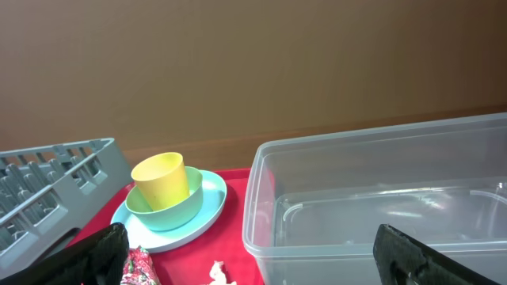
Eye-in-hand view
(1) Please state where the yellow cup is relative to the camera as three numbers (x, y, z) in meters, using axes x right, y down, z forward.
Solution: -0.121, 0.047, 0.340
